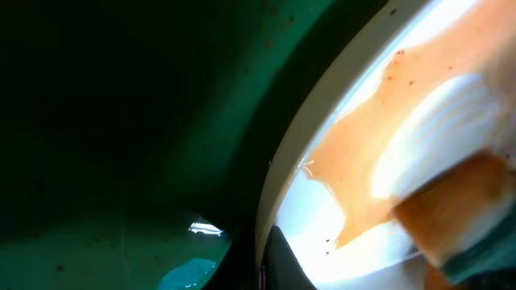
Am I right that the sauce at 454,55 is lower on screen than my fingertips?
No.
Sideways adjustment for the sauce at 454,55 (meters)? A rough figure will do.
Right: 0.06 meters.
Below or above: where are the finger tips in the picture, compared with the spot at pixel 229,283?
Above.
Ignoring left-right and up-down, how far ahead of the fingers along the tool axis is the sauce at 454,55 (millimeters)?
14 millimeters.
